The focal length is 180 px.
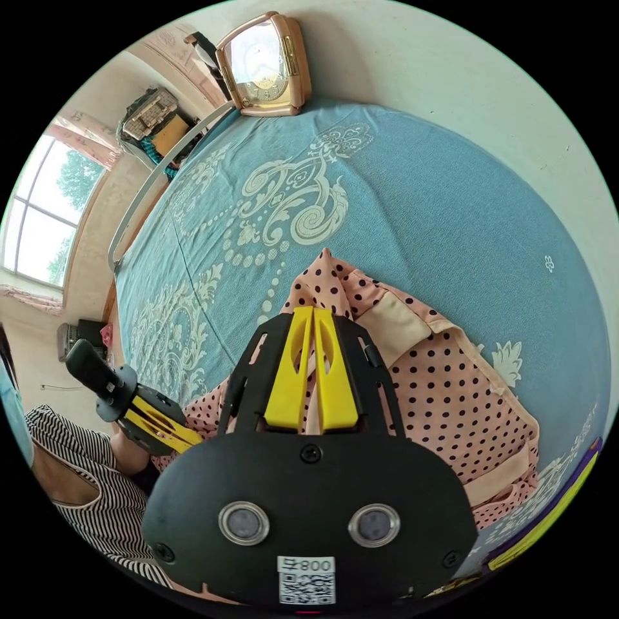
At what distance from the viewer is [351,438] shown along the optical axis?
0.048 metres

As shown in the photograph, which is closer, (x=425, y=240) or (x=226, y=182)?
(x=425, y=240)

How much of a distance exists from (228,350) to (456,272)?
328 millimetres

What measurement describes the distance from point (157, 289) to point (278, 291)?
0.388 m

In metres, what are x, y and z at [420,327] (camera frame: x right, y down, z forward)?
(0.108, 0.012, 0.161)

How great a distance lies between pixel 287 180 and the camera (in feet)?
0.894

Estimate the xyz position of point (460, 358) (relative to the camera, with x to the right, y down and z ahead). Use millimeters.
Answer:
(161, 46, 153)

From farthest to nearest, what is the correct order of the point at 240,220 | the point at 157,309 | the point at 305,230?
the point at 157,309, the point at 240,220, the point at 305,230

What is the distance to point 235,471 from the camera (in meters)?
0.038

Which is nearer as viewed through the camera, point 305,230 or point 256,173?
point 305,230

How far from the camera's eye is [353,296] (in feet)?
0.600

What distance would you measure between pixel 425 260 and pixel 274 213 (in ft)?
0.780

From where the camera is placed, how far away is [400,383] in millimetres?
171

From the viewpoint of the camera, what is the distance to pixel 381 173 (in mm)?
213

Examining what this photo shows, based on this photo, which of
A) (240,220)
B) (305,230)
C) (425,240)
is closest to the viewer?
(425,240)

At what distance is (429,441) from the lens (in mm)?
148

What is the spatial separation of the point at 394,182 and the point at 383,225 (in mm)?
84

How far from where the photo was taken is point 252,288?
261mm

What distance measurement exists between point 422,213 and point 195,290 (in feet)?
1.304

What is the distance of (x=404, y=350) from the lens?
16.9 cm

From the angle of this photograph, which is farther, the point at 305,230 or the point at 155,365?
the point at 155,365

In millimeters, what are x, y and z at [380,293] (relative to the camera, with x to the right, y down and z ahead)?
(69, -23, 173)

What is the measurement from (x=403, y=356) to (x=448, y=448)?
133 mm
